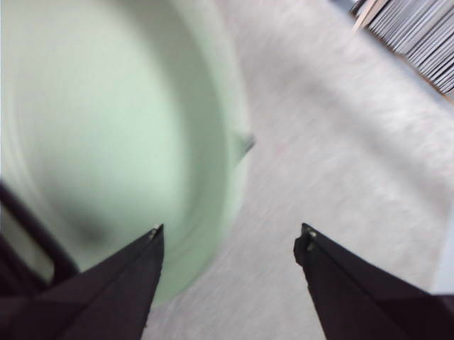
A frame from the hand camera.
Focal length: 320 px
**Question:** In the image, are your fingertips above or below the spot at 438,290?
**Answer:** Above.

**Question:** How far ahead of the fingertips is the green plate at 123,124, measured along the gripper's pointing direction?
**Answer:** ~79mm.

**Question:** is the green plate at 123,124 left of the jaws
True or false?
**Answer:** True.

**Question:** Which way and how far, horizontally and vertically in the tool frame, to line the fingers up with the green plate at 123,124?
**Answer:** Left by 66mm / up by 29mm.

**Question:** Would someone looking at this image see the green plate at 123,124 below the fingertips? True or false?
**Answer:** False.

